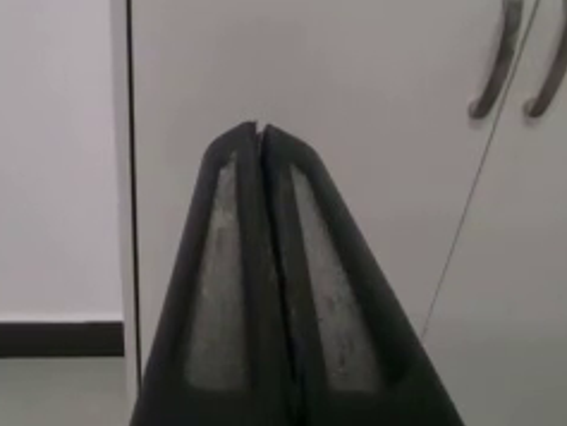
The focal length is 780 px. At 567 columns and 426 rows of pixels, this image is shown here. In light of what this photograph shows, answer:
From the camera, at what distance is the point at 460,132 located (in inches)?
22.63

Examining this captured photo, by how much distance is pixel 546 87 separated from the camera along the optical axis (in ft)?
1.796

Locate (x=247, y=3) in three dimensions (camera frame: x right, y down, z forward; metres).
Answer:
(-0.023, -0.127, 0.472)

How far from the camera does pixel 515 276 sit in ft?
2.268

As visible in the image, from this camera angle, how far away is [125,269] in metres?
0.607

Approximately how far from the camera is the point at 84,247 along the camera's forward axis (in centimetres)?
99.3

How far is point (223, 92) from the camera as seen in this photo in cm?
51.3

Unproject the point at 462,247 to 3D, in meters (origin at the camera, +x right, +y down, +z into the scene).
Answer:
(0.142, 0.027, 0.659)

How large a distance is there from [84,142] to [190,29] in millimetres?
436

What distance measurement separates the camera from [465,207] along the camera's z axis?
0.627m

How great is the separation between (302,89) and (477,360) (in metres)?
0.371

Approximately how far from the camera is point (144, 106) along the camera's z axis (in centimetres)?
50.8

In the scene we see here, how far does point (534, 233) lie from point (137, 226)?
1.044 ft

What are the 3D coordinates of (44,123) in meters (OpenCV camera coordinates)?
(-0.268, -0.100, 0.852)

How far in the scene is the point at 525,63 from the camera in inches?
21.33

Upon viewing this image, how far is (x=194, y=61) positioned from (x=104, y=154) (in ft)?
1.401

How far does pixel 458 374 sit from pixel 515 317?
0.092 metres
